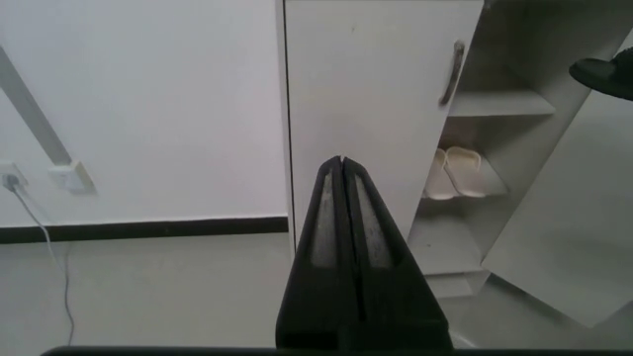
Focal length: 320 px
Query: I'd like to know which is nearer the camera: pixel (488,207) or pixel (608,294).
Result: Pixel (608,294) is closest.
Query: What's the camera's distance to pixel (447,268)?
Result: 832 millimetres or so.
Query: How far away does pixel (547,29) sit from the point where this was shot?
Result: 607 millimetres.
Query: Which is farther from the spot the photo was taken from, pixel (59,306) or pixel (491,44)?
Result: It would be pixel (59,306).
